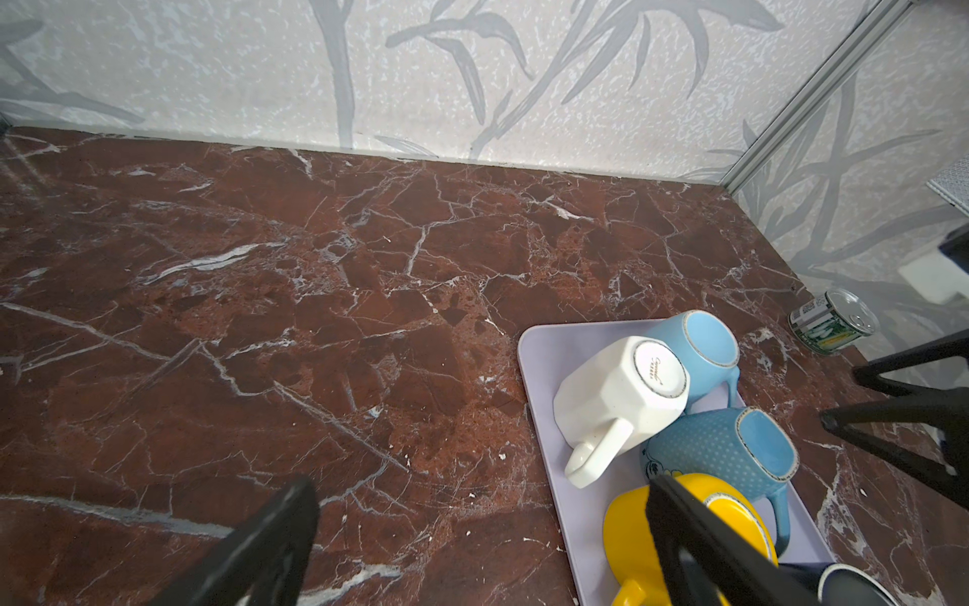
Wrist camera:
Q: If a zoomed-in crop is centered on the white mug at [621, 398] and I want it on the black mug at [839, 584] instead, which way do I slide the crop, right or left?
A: right
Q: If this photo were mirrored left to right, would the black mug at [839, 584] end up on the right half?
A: no
